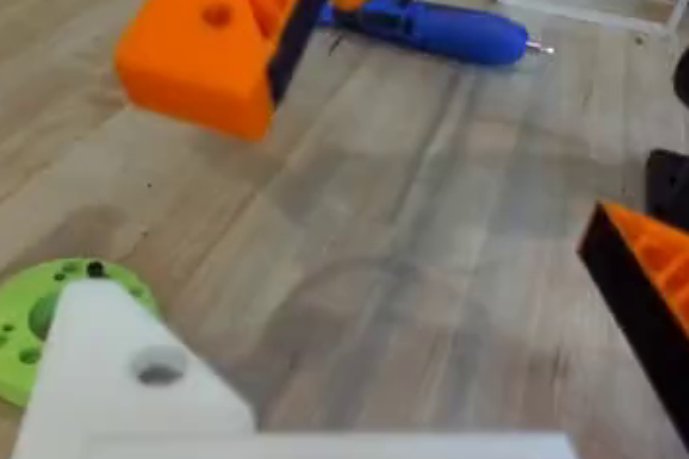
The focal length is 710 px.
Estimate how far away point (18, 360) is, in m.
0.328
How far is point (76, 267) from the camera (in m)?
0.381
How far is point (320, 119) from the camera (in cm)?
56.2
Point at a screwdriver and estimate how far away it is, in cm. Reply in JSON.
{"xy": [433, 30], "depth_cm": 65.3}
